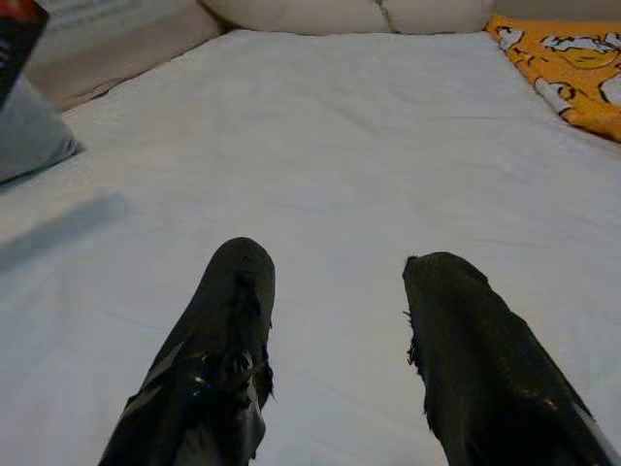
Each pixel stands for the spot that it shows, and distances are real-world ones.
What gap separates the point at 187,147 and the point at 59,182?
0.15 meters

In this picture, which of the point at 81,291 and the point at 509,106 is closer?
the point at 81,291

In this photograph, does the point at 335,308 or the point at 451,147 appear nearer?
the point at 335,308

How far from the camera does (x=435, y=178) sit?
0.45 meters

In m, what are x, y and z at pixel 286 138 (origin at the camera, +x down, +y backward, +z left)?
(-0.127, -0.529, 0.032)

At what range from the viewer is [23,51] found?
0.27 m

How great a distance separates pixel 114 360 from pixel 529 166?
0.47 metres

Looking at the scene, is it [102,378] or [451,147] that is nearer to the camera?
[102,378]

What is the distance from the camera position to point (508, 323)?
6.8cm

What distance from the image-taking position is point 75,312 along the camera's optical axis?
11.55 inches

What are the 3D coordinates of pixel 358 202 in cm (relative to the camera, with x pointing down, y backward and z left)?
(-3.1, -40.8, -5.0)

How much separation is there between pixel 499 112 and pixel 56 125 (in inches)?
24.04

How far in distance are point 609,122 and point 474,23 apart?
628mm

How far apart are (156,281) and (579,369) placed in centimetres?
31.5

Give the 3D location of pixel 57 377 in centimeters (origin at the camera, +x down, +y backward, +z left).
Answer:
(9.4, -25.4, 16.4)

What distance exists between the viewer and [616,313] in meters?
0.29

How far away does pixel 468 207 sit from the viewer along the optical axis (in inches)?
15.73

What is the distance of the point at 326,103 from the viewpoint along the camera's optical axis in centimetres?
62.3

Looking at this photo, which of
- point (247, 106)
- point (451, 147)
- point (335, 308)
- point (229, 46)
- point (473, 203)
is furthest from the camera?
point (229, 46)

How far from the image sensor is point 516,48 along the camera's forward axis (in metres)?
0.82

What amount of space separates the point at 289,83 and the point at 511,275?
531 mm

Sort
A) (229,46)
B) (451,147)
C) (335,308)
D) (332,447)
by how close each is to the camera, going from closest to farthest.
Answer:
1. (332,447)
2. (335,308)
3. (451,147)
4. (229,46)

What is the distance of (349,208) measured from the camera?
0.40 meters
